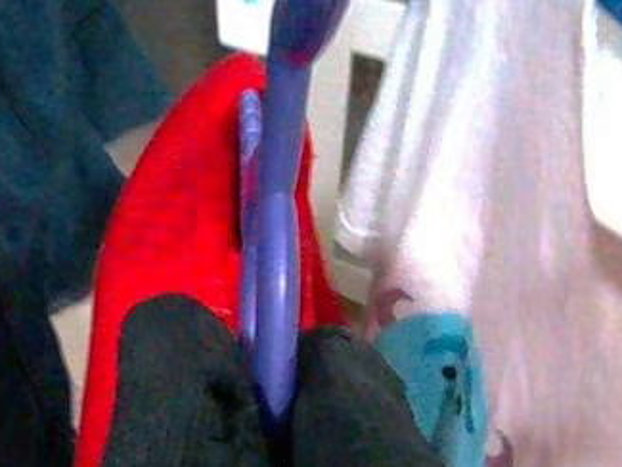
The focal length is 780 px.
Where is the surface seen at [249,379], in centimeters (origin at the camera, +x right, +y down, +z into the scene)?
(-0.6, 1.5, 7.9)

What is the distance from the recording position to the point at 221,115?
13.9 centimetres

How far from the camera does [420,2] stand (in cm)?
37.7

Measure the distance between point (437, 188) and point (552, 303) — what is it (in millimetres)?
88

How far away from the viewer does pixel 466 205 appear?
35.4 cm

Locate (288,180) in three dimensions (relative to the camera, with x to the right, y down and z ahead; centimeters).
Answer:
(-0.3, -0.6, 9.0)

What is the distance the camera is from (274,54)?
82 millimetres

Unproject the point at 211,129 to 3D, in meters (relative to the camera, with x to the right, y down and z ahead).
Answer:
(-0.018, -0.019, 0.140)

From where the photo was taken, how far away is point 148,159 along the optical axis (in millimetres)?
147

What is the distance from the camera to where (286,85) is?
0.083 meters

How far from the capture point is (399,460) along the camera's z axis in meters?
0.068

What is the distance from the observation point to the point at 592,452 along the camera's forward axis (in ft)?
0.915

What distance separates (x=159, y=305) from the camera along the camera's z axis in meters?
0.087
